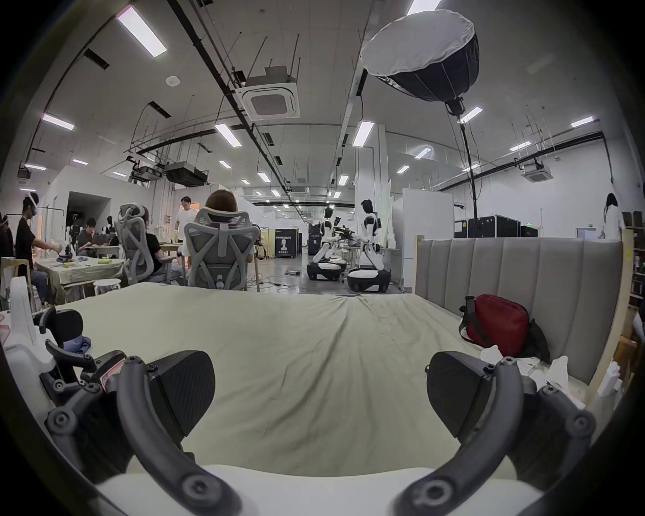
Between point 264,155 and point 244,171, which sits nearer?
point 264,155

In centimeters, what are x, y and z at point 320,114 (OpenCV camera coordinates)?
(-6.9, -471.6, 511.0)

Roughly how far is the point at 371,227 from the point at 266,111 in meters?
2.91

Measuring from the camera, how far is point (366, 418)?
0.852 ft

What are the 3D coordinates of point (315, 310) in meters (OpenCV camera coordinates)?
(-0.033, 0.240, 0.857)

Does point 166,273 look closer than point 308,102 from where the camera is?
Yes

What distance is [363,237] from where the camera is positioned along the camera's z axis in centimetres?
296.9

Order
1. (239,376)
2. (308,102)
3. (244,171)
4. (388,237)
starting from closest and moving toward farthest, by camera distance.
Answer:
(239,376) < (388,237) < (308,102) < (244,171)

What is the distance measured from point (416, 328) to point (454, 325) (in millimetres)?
173

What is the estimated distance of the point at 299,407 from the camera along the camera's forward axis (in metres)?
0.29

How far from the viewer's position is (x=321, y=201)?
8.46 meters

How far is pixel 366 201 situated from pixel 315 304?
2.61 metres

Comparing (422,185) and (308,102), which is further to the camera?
(422,185)

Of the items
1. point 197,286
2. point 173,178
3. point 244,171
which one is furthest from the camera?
point 244,171

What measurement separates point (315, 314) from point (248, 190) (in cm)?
912.7

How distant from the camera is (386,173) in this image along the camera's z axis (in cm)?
579.8

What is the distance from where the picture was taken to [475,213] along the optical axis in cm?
107.5

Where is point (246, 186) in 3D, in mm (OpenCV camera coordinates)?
(-3673, -3451, 8381)

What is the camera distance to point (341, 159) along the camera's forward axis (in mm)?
7239

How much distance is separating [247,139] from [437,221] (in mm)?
7269

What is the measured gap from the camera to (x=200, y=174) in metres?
5.88

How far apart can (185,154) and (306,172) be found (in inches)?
221.99

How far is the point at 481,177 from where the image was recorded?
516.8 centimetres
